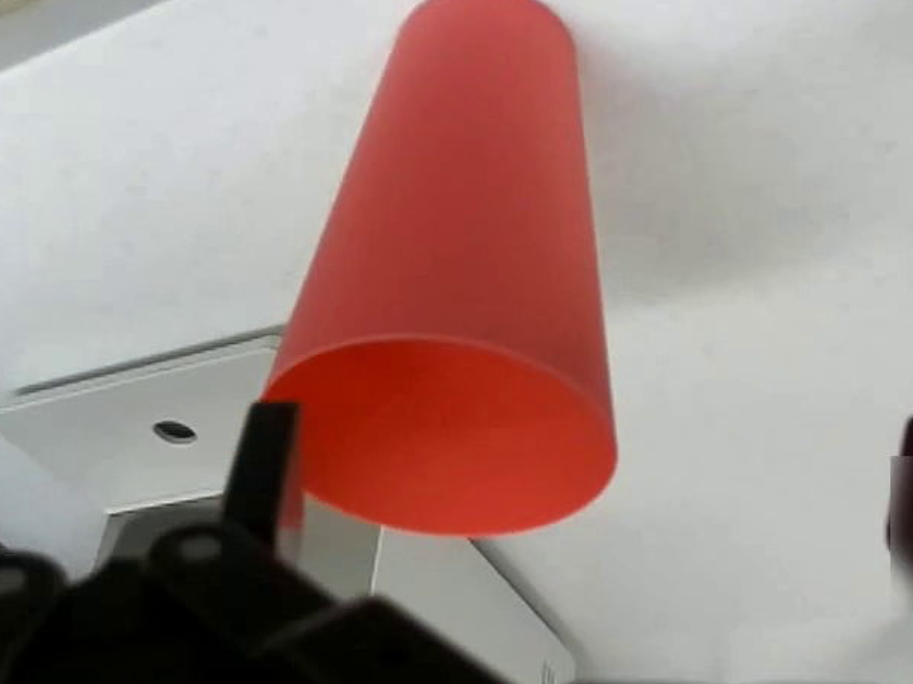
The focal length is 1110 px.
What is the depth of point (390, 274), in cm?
24.4
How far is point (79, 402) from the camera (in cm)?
51.9
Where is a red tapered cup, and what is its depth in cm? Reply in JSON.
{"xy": [494, 399], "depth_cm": 29.9}
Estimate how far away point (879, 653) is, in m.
0.66
